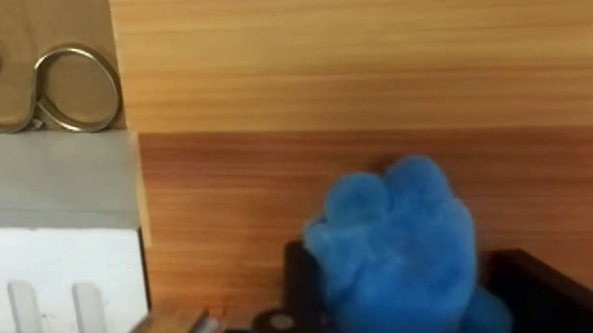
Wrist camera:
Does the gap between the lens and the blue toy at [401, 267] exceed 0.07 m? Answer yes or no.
yes
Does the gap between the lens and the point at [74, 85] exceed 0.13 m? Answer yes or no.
yes
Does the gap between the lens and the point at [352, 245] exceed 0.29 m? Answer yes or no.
no
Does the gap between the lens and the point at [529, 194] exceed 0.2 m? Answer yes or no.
no
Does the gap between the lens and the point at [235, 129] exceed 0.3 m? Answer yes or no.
no
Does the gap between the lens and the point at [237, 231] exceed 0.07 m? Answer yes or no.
yes
